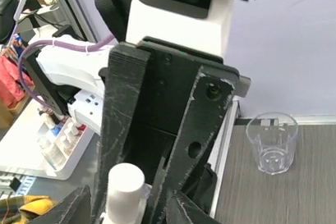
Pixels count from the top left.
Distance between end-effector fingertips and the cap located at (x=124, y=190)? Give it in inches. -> Roughly 0.4 inches.
